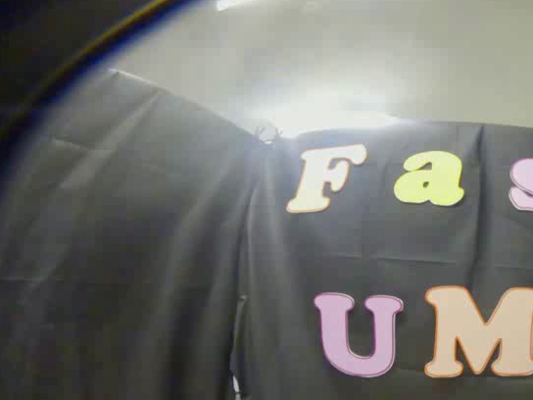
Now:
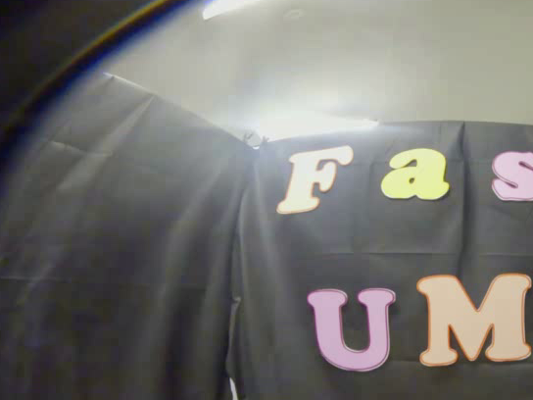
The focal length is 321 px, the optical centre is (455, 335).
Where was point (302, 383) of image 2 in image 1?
[305, 386]
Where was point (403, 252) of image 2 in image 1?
[413, 259]
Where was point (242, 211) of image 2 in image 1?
[251, 208]
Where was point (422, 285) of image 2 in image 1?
[431, 295]
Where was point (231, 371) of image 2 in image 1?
[235, 370]
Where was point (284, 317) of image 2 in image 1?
[290, 318]
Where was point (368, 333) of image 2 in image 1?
[374, 340]
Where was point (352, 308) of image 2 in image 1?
[358, 314]
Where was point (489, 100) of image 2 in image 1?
[510, 100]
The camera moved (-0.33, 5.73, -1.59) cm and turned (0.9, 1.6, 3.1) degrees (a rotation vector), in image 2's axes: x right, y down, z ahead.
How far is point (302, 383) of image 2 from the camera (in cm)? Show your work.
Match in image 1: (305, 386)
Lens distortion: too large to triangulate
Depth by eye ~ 101.9 cm
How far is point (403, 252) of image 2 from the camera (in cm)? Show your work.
Match in image 1: (413, 259)
Lens distortion: too large to triangulate
Depth by eye ~ 98.5 cm
